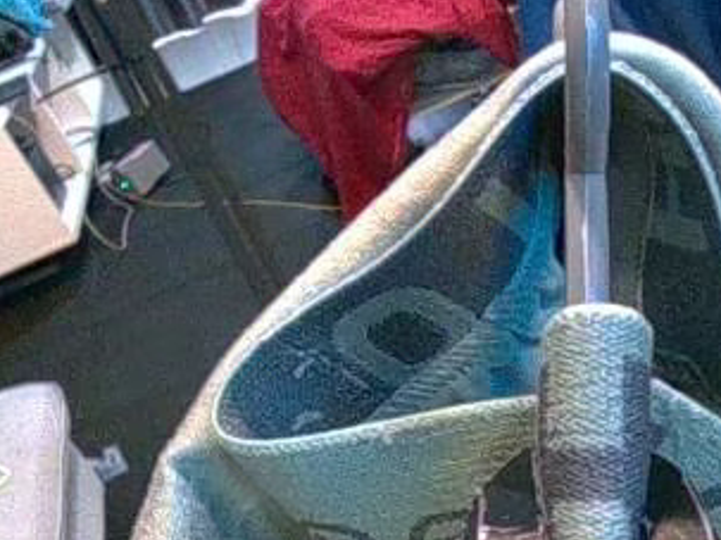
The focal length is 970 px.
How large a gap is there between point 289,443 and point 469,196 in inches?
1.50

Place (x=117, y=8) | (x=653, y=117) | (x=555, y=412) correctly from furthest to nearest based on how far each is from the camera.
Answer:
1. (x=117, y=8)
2. (x=653, y=117)
3. (x=555, y=412)

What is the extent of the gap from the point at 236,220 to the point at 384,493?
0.831 meters

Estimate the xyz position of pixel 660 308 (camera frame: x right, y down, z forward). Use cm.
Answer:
(4.2, 0.5, 12.9)

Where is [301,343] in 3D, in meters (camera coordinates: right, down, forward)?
(-0.007, 0.010, 0.125)

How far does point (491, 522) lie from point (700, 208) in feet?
0.193

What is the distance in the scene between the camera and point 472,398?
0.133 meters

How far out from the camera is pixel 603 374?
0.277 ft

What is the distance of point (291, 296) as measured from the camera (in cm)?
12.7

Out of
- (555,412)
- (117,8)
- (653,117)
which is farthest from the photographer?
(117,8)

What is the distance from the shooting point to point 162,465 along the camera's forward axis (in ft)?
0.465

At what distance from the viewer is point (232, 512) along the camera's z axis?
0.136 meters

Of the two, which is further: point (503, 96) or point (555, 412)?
point (503, 96)

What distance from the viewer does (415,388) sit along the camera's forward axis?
0.432 feet

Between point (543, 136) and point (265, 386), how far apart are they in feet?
0.155

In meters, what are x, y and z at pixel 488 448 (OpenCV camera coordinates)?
(0.015, 0.021, 0.112)

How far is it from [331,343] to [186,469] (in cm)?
3.0

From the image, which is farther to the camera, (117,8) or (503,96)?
(117,8)

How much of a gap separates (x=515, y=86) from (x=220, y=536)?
0.074 m

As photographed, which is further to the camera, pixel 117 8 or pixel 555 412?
pixel 117 8

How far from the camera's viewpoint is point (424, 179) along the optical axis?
4.89 inches

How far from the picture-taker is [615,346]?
0.086m

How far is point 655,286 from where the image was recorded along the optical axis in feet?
0.419
